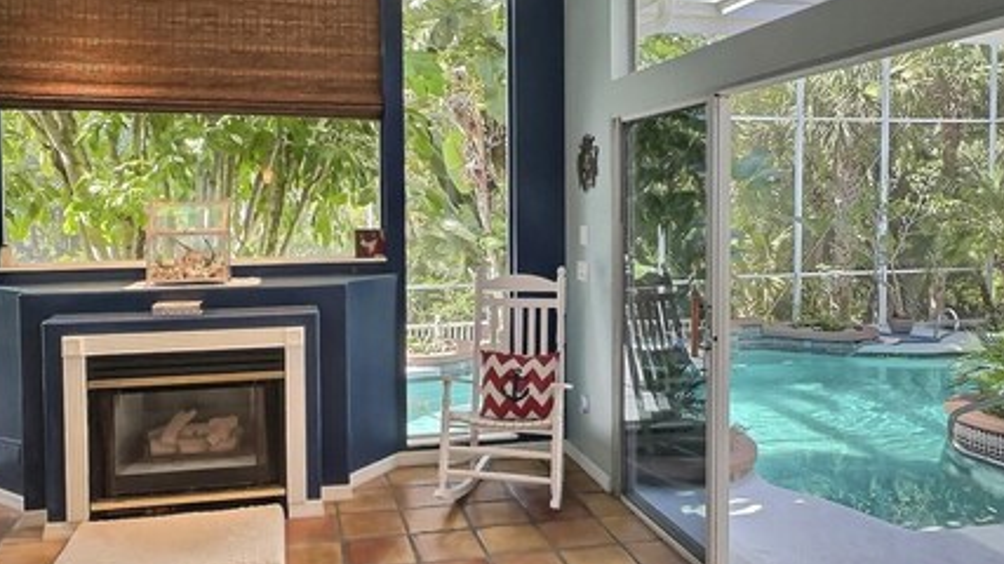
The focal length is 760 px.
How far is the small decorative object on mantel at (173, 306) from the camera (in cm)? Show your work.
Edges: (150, 307), (202, 307)
True span: about 24.6 cm
Apparent span = 202 - 150 = 52 px
Depth = focal length * true span / apparent span = 760 * 24.6 / 52 = 359.5 cm
